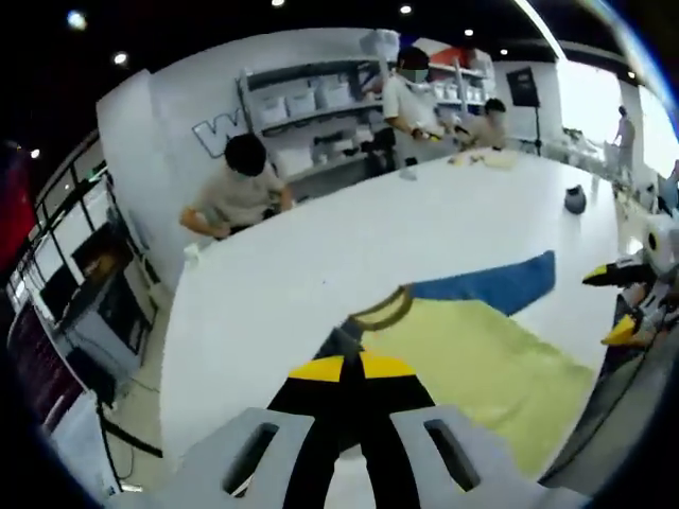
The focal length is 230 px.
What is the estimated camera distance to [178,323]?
1.664ft

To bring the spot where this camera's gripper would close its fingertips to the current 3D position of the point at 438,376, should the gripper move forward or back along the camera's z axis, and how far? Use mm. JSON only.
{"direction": "forward", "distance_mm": 160}

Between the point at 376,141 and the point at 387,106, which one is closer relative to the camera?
the point at 387,106

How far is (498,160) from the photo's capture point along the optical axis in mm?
1117

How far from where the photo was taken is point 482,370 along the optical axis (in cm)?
26.8

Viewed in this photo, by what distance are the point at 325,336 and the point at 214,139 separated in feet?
8.347

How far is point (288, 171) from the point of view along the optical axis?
2056mm

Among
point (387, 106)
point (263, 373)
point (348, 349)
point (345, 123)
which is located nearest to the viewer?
point (348, 349)

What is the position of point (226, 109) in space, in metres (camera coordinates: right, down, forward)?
(-1.320, -1.635, 1.875)

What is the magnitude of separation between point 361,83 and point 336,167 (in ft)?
4.379

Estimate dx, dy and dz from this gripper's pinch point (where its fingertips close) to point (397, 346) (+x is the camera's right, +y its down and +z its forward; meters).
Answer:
(0.089, 0.099, 0.224)

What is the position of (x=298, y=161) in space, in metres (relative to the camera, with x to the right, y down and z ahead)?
(-0.464, -0.949, 2.098)

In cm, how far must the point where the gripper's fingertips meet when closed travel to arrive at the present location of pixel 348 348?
0.7

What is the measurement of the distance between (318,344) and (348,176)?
254.7cm

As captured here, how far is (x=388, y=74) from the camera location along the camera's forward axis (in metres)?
1.843

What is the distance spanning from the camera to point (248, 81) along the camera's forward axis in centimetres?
152.8

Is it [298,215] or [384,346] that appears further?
[298,215]

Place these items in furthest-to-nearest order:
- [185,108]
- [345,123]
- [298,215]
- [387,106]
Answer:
[345,123]
[185,108]
[387,106]
[298,215]

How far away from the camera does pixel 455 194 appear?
808 millimetres

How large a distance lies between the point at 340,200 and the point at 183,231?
1.912m

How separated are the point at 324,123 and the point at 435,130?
5.495 feet

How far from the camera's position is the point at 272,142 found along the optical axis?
226.9 cm

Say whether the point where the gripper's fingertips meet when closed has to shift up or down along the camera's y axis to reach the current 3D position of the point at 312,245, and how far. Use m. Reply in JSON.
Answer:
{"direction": "up", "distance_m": 0.085}

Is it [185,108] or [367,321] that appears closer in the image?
[367,321]

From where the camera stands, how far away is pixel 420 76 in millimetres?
1193

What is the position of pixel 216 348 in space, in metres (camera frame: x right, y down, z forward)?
(-0.287, 0.206, 0.419)

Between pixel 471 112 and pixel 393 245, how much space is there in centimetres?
389.7
